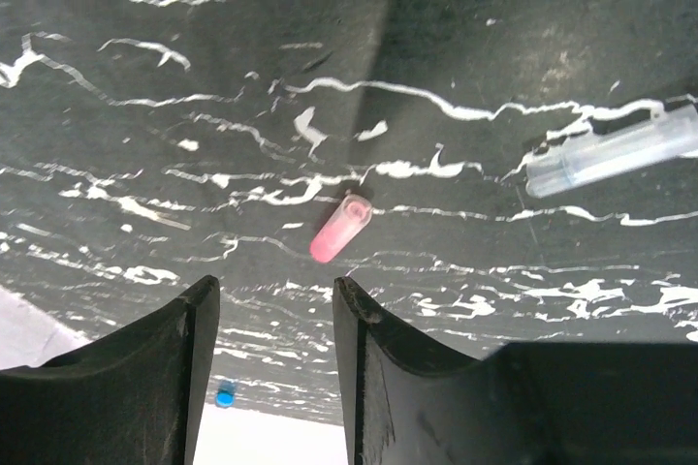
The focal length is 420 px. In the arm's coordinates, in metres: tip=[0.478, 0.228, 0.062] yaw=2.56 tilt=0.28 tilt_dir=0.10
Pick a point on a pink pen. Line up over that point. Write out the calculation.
Pink pen: pixel (351, 217)
Going straight down, the gripper lands at: (298, 192)
Offset right in the picture ≈ 0.023 m
Offset up in the picture ≈ 0.002 m
Picture right, in the arm's axes = (cos(yaw), sin(yaw)) = (cos(2.56), sin(2.56)) = (-0.836, 0.549)
Picture up, in the arm's axes = (-sin(yaw), cos(yaw)) = (-0.549, -0.836)
Move = offset right × picture right + offset up × picture up = 0.023 × (-0.836, 0.549) + 0.002 × (-0.549, -0.836) = (-0.020, 0.011) m
Goal = tip + move = (0.478, 0.228) + (-0.020, 0.011) = (0.458, 0.239) m
Distance to move = √((-0.020)² + 0.011²) = 0.023 m
Lined up before moving (within 0.02 m)? 0.023 ≥ 0.02, so no
